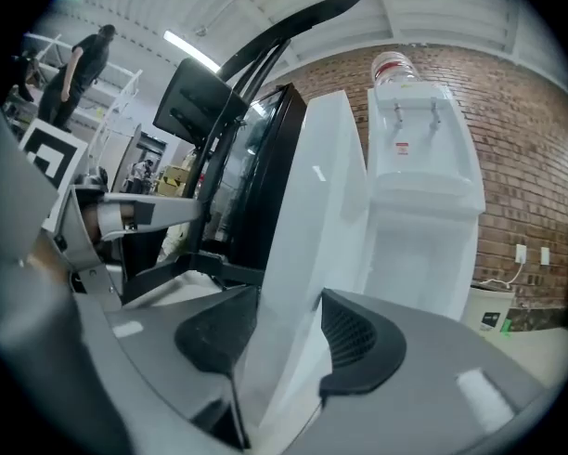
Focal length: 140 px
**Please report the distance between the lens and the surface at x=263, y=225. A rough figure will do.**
0.57 metres

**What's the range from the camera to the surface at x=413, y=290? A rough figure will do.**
0.21 metres

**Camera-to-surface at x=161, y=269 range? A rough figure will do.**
0.29 metres

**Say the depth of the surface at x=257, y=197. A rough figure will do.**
0.53 metres

